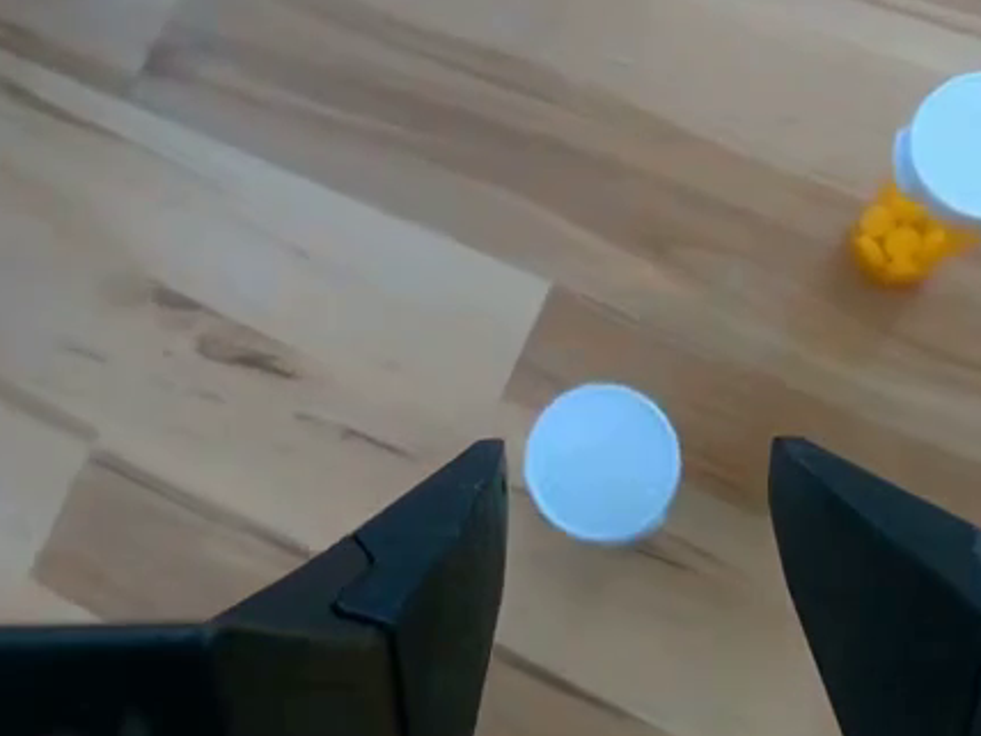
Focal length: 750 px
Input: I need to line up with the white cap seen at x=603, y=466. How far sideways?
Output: left 0.7 cm
